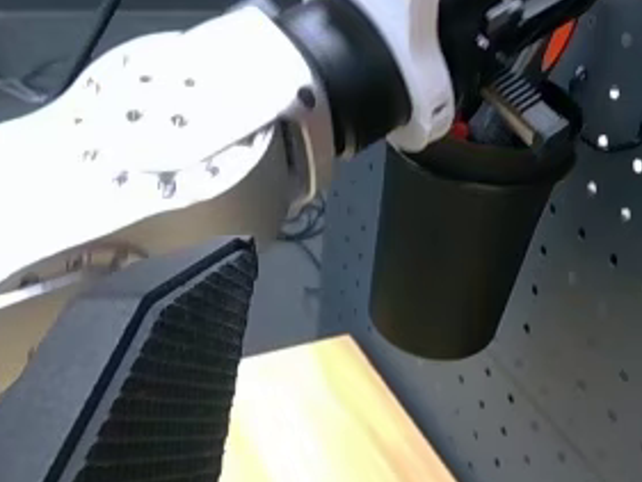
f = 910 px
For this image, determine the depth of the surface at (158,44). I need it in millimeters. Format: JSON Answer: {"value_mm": 238}
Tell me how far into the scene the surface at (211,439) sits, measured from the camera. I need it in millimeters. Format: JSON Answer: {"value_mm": 94}
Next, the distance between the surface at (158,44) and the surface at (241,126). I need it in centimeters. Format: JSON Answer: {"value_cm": 3.3}
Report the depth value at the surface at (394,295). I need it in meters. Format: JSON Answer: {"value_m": 0.369}
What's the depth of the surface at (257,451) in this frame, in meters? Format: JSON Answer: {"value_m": 0.577}
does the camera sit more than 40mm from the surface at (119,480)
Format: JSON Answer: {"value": true}
